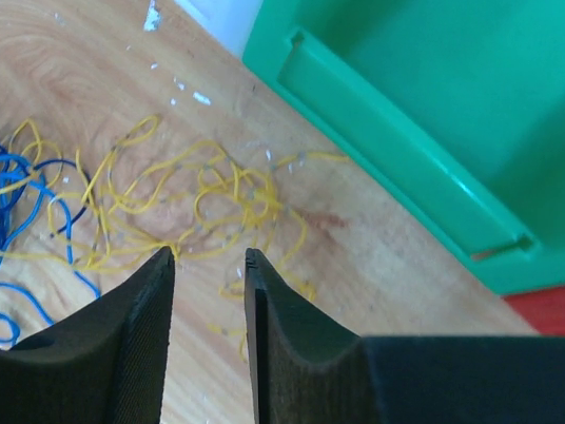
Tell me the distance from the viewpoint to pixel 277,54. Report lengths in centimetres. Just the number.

14.5

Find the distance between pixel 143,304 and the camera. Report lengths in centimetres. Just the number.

9.2

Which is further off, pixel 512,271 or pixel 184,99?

pixel 184,99

